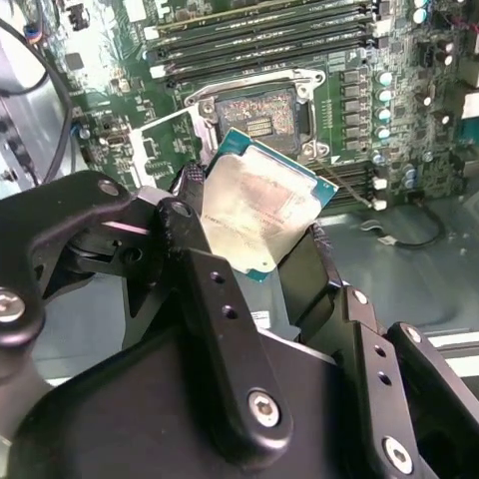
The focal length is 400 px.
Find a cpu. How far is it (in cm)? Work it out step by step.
Pixel: (257, 207)
Opposite edges: (204, 180), (301, 235)
Size in pixels = √((301 - 204)² + (235 - 180)²) = 112 px
Physical size ≈ 4.2 cm
Depth = focal length · physical size / size in pixels = 400 · 4.2 / 112 = 15.0 cm
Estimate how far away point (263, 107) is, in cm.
29.1
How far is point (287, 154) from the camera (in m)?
0.31
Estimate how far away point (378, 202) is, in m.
0.32
